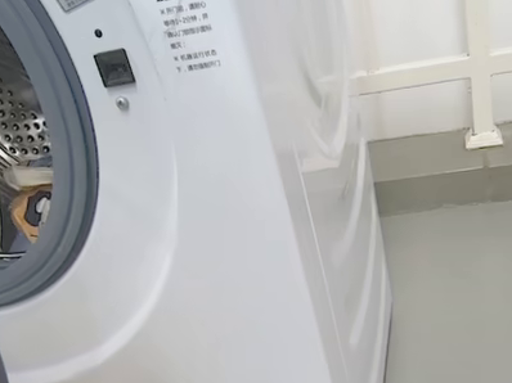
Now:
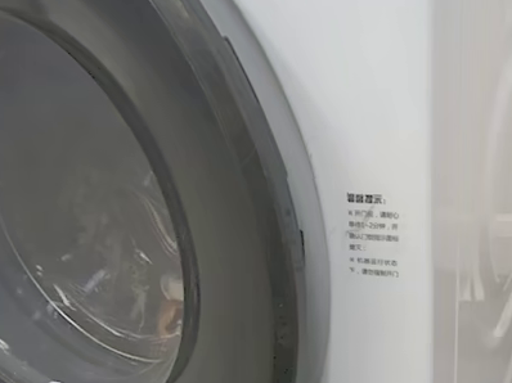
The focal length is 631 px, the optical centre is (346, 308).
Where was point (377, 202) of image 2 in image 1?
out of view
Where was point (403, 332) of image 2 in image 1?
[238, 118]
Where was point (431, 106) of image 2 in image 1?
out of view
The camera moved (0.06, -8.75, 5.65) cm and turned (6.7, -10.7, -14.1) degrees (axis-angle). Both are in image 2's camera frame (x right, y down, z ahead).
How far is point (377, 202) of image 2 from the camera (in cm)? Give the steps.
Same point in image 1: out of view, so can't triangulate
Depth ≈ 32.1 cm
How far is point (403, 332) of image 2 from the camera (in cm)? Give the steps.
Same point in image 1: (238, 118)
Lens distortion: small
Without the rotation = (238, 118) rotated by (-6.7, 10.7, 14.1) degrees = (396, 191)
Shift in y = 191 - 332 = -141 px
Pixels from centre = 191 - 308 = -117 px
Depth = (focal length * move down - pixels from centre * move ahead) / shift = (631 * (-8.75) - (-117) * 5.65) / (-141) = (-5521.25 - (-661.05)) / (-141) = -4860.2 / (-141) = 34.5 cm
